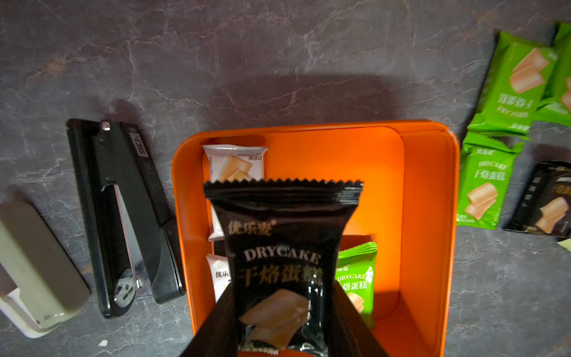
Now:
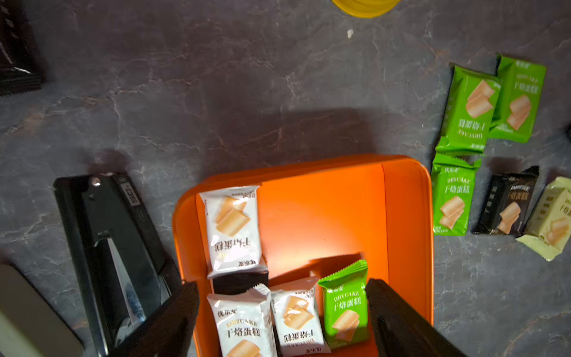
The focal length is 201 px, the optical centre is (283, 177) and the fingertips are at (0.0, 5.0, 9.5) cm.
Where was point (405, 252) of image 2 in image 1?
[421, 237]
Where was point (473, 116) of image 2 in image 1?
[518, 91]
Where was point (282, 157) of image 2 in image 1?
[294, 123]
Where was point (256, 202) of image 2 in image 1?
[263, 166]
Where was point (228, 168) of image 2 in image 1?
[236, 128]
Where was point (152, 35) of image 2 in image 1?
out of view
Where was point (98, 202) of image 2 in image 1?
[107, 147]
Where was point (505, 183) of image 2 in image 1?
[551, 174]
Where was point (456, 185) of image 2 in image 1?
[489, 170]
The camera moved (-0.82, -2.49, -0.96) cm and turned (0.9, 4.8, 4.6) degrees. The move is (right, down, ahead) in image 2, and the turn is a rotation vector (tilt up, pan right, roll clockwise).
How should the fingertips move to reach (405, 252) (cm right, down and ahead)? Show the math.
Match in image 1: (421, 237)
Lens distortion: small
Corrected for the turn = (421, 237) rotated by (-0.9, -4.8, -4.6) degrees = (402, 227)
Parallax in y = 227 − 252 = -25 px
Pixels from centre = 227 − 177 = 50 px
Depth = (focal length × move down − pixels from centre × move ahead) ÷ parallax = (201 × (-2.49) − 50 × (-0.96)) ÷ (-25) = (-500.49 − (-48)) ÷ (-25) = -452.49 ÷ (-25) = 18.1 cm
Right of the camera ≈ 11.1 cm
Down from the camera ≈ 6.4 cm
From the fingertips = (right, down, depth) − fingertips = (11.1, 6.4, 18.1) − (0.0, 5.0, 9.5) = (11.1, 1.4, 8.6) cm
Would closing now pinch that exact spot? no
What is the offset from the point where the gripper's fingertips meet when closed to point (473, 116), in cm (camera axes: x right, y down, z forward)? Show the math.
Match in image 1: (518, 91)
Lens distortion: small
Corrected for the turn = (518, 91) rotated by (-0.9, -4.8, -4.6) degrees = (474, 86)
Parallax in y = 86 − 116 = -30 px
Pixels from centre = 86 − 177 = -91 px
Depth = (focal length × move down − pixels from centre × move ahead) ÷ parallax = (201 × (-2.49) − (-91) × (-0.96)) ÷ (-30) = (-500.49 − 87.36) ÷ (-30) = -587.85 ÷ (-30) = 19.6 cm
Right of the camera ≈ 18.6 cm
Down from the camera ≈ -5.6 cm
From the fingertips = (right, down, depth) − fingertips = (18.6, -5.6, 19.6) − (0.0, 5.0, 9.5) = (18.6, -10.6, 10.1) cm
Would closing now pinch that exact spot? no
